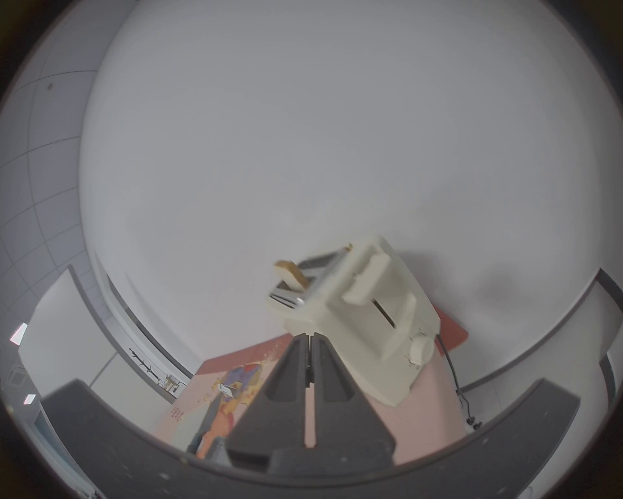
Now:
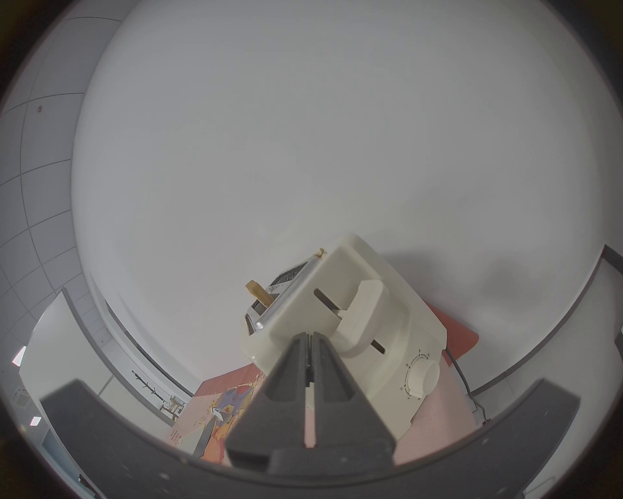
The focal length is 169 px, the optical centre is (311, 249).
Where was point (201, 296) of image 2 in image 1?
[218, 277]
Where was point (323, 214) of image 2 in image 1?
[346, 212]
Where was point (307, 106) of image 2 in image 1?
[342, 115]
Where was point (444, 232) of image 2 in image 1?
[446, 238]
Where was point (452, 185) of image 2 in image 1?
[458, 199]
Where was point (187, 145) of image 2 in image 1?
[219, 134]
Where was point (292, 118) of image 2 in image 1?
[327, 124]
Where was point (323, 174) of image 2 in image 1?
[350, 178]
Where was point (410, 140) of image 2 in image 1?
[428, 157]
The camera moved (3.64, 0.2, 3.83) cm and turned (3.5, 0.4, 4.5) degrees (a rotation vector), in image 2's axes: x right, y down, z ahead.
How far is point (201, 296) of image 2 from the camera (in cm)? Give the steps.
Same point in image 1: (218, 277)
Lens distortion: too large to triangulate
Depth ≈ 40.8 cm
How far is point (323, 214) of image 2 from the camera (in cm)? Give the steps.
Same point in image 1: (346, 212)
Lens distortion: small
With the camera's turn undone = (346, 212) rotated by (-3.5, -0.4, -4.5) degrees = (342, 220)
Shift in x = 342 - 323 = 19 px
Pixels from centre = 342 - 311 = 31 px
Depth = (focal length × move right - pixels from centre × move ahead) / shift = (169 × 3.64 - 31 × 3.83) / 19 = (615.16 - 118.73) / 19 = 496.43 / 19 = 26.1 cm
